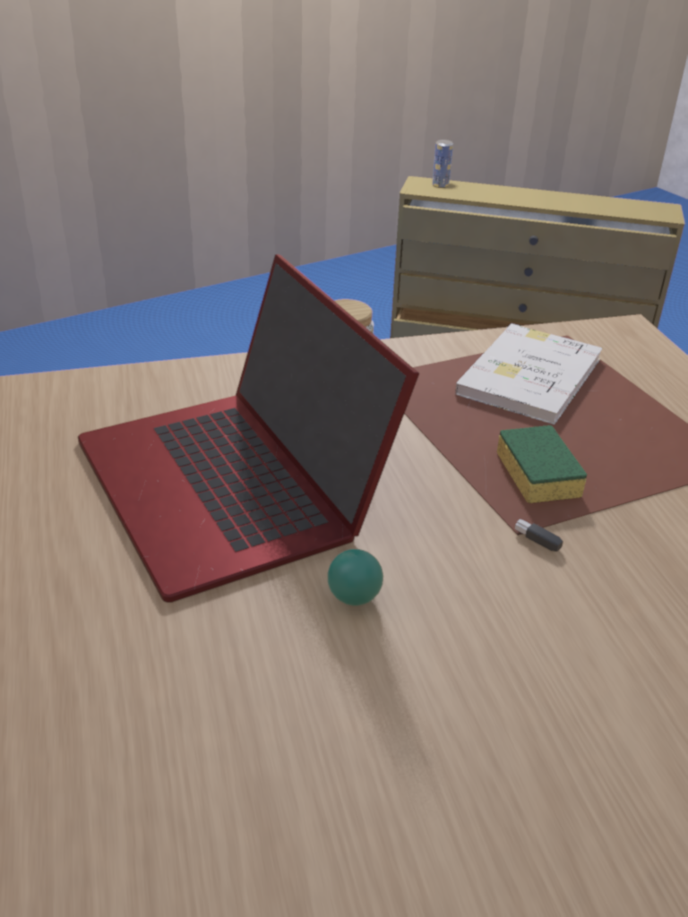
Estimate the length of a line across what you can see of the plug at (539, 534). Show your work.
Physical size ≈ 5.7 cm
Opposite edges: (516, 523), (561, 546)
Size in pixels = √((561 − 516)² + (546 − 523)²) = 51 px
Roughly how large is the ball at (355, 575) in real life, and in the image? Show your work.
Physical size ≈ 5.5 cm
Opposite edges: (355, 549), (355, 605)
Size in pixels = 605 − 549 = 56 px
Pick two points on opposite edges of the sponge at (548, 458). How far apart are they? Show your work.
Physical size ≈ 7.8 cm
Opposite edges: (514, 479), (567, 447)
Size in pixels = √((567 − 514)² + (479 − 447)²) = 62 px
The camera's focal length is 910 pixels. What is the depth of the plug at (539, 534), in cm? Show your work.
Depth = focal length × physical size ÷ size in pixels = 910 × 5.7 ÷ 51 = 101.7 cm
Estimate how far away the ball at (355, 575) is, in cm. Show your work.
Depth = focal length × physical size ÷ size in pixels = 910 × 5.5 ÷ 56 = 89.4 cm
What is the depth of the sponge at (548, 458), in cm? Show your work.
Depth = focal length × physical size ÷ size in pixels = 910 × 7.8 ÷ 62 = 114.5 cm
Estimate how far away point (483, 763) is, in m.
0.777
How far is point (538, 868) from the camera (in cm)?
70.1
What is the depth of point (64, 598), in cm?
92.1
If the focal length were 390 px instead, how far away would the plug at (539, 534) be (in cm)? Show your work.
Depth = focal length × physical size ÷ size in pixels = 390 × 5.7 ÷ 51 = 43.6 cm
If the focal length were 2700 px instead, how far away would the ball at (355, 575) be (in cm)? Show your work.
Depth = focal length × physical size ÷ size in pixels = 2700 × 5.5 ÷ 56 = 265.2 cm
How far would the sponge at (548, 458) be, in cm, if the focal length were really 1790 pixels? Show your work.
Depth = focal length × physical size ÷ size in pixels = 1790 × 7.8 ÷ 62 = 225.2 cm
